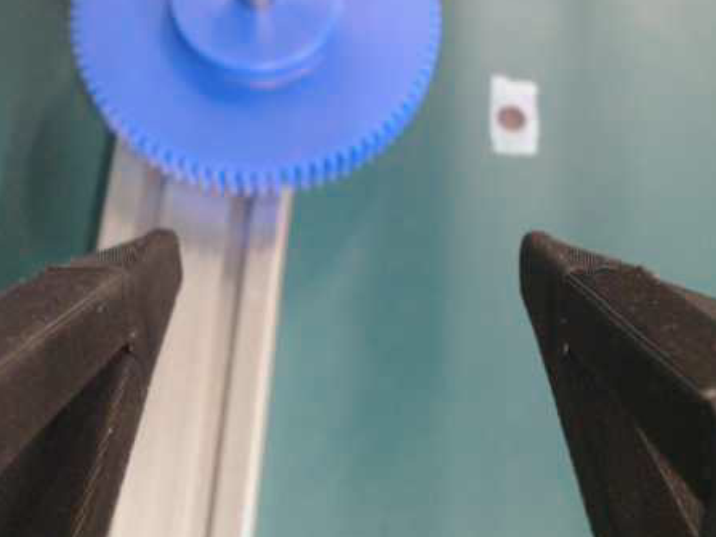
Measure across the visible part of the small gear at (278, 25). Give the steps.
Real size ≈ 12.1 cm
Edge pixels: (76, 55), (437, 3)
Size in the image = √((437 − 76)² + (55 − 3)²) = 365 px
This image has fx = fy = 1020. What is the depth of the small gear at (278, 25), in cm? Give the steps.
Distance from the camera = focal length × real size ÷ size in the image = 1020 × 12.1 ÷ 365 = 33.8 cm
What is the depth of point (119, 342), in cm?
13.4
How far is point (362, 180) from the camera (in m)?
0.381
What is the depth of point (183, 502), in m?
0.321
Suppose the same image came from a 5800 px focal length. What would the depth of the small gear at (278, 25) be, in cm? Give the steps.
Distance from the camera = focal length × real size ÷ size in the image = 5800 × 12.1 ÷ 365 = 192.3 cm
